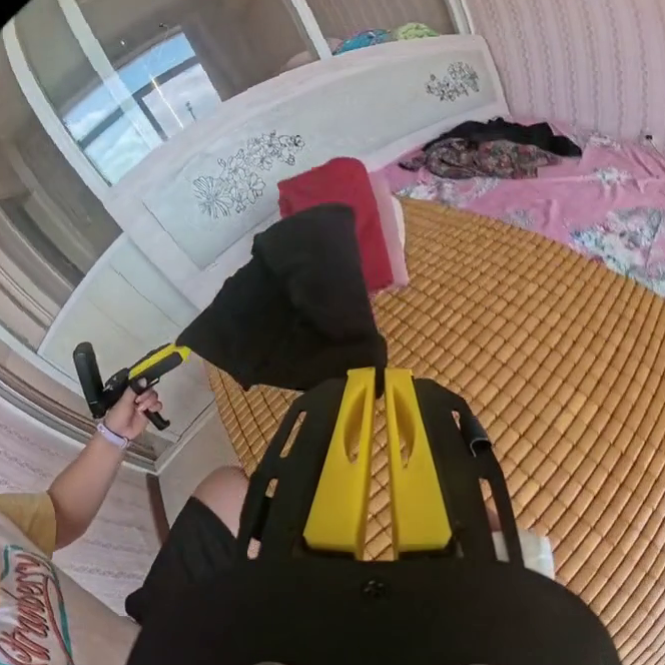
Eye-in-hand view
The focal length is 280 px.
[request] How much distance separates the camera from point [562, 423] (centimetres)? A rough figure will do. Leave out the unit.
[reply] 28
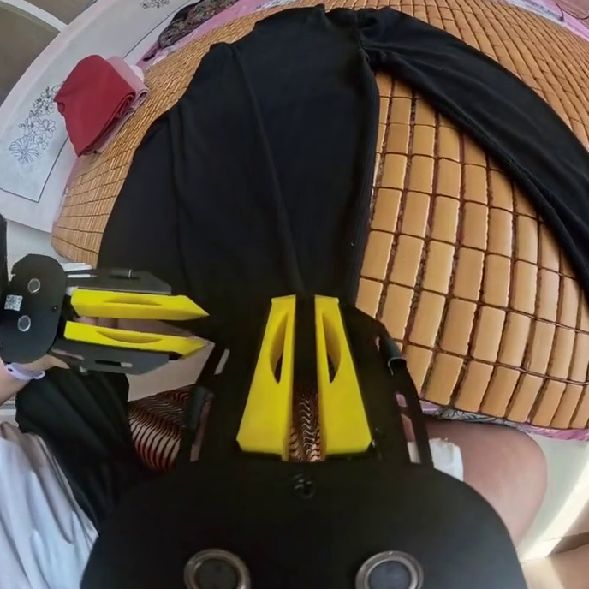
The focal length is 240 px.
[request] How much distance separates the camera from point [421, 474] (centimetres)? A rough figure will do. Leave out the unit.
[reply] 4
